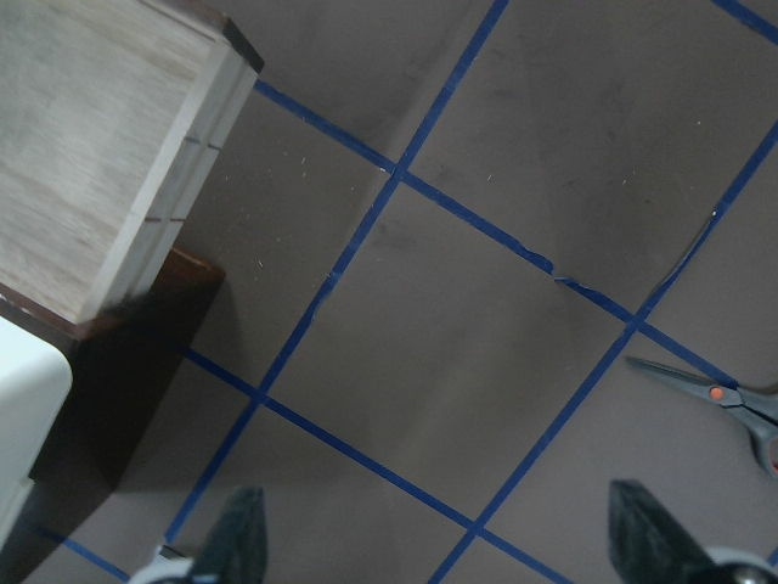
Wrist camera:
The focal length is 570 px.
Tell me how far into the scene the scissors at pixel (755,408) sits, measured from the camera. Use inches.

18.8 inches

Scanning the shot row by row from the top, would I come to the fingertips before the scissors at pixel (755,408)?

no

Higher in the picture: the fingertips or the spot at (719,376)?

the spot at (719,376)

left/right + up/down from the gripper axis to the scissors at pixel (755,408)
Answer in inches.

11.6 inches right and 2.8 inches down

